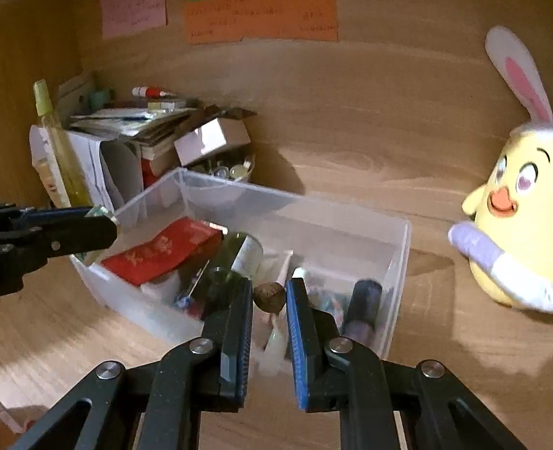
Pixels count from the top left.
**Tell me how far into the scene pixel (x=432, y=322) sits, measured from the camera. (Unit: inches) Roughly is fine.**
It's 10 in away.

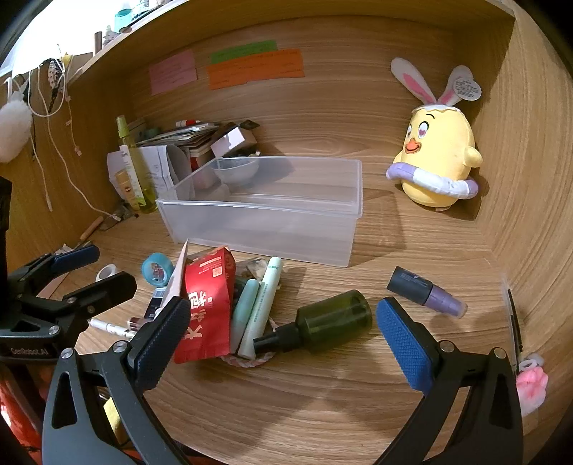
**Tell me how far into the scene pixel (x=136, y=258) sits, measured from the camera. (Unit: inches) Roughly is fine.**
It's 12 in away.

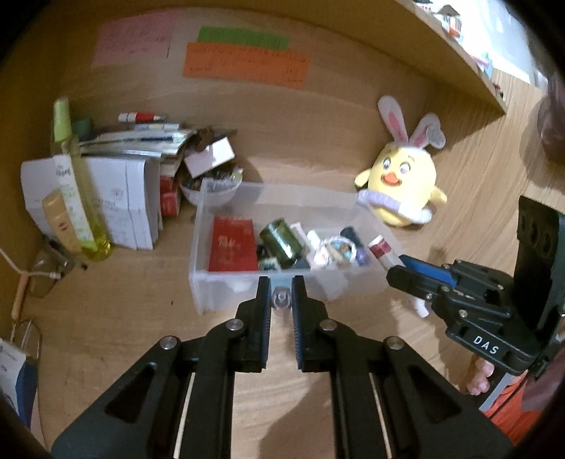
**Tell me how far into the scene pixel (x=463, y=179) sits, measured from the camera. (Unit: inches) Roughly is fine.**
It's 13 in away.

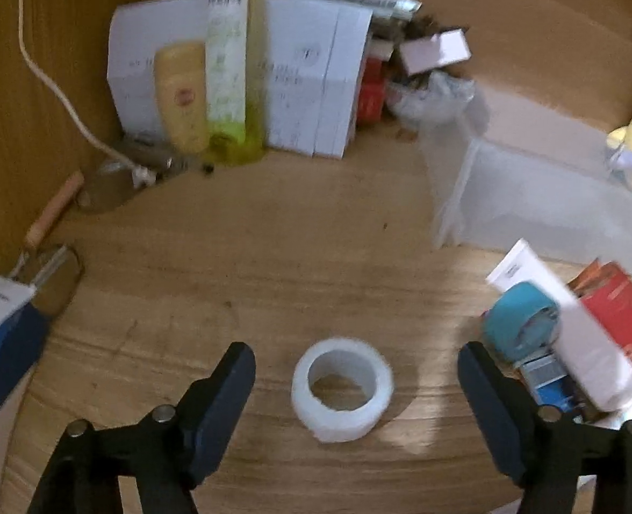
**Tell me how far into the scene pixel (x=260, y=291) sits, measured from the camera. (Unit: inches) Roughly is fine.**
It's 7 in away.

